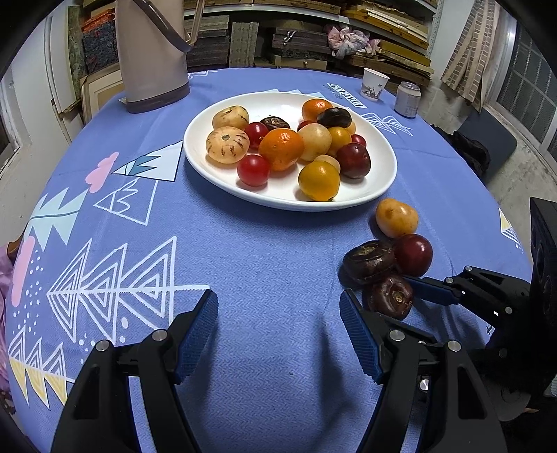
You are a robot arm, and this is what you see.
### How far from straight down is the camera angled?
36 deg.

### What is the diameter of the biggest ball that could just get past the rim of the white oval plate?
24.3cm.

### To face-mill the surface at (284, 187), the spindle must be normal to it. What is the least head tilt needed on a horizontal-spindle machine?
88 deg.

